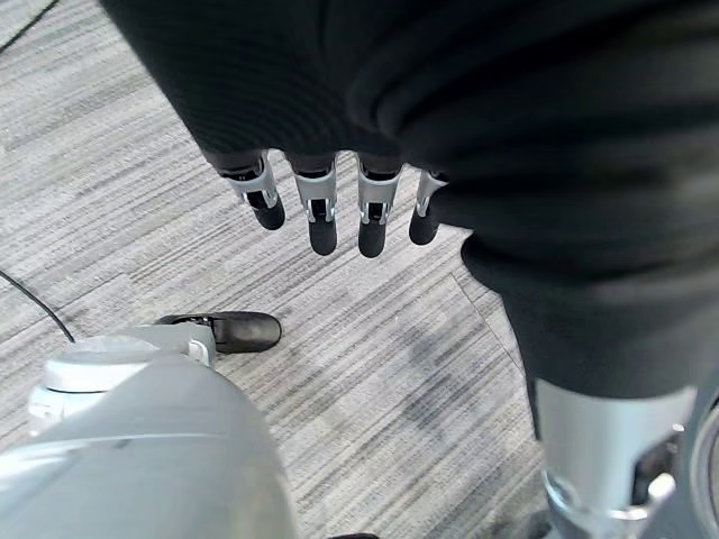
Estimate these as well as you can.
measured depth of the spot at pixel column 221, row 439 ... 18 cm.
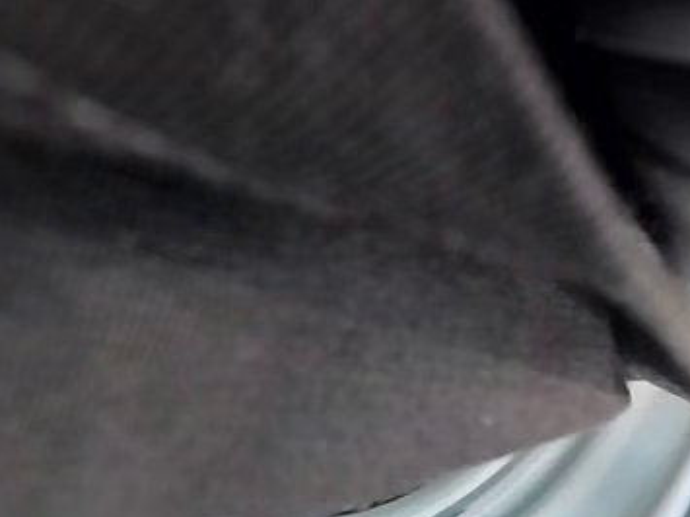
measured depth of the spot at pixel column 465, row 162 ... 7 cm.
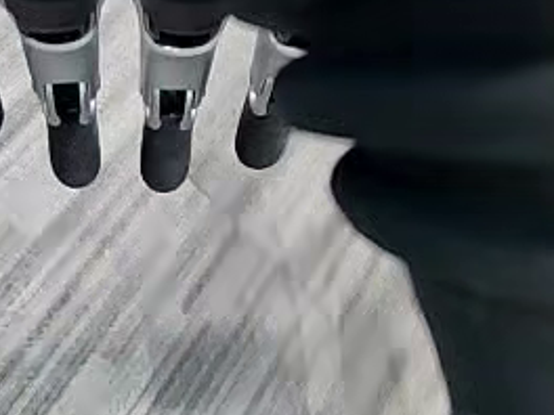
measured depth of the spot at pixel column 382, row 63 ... 6 cm.
